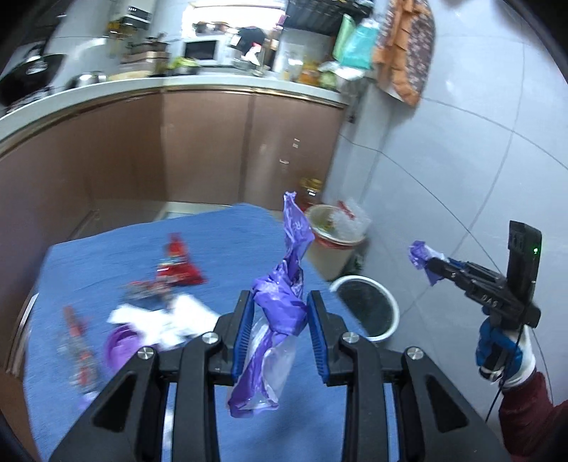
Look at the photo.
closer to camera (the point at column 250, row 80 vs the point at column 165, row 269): point at column 165, row 269
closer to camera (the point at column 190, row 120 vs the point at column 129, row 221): point at column 129, row 221
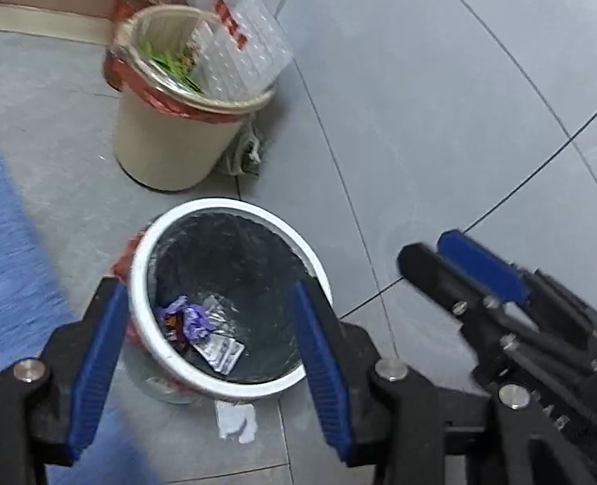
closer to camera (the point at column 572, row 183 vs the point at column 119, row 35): point at column 572, row 183
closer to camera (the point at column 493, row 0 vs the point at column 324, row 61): point at column 493, row 0
